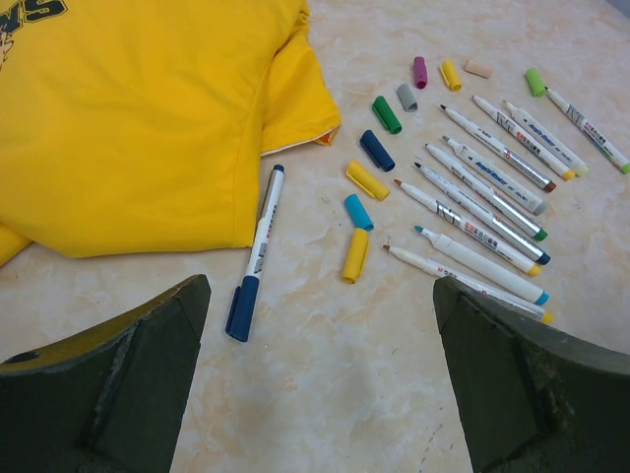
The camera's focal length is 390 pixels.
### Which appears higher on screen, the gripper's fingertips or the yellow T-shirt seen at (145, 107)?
the yellow T-shirt seen at (145, 107)

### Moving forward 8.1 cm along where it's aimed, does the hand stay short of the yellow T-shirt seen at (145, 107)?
yes

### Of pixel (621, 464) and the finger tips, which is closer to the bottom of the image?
pixel (621, 464)

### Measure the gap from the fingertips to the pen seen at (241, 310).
10.5 cm

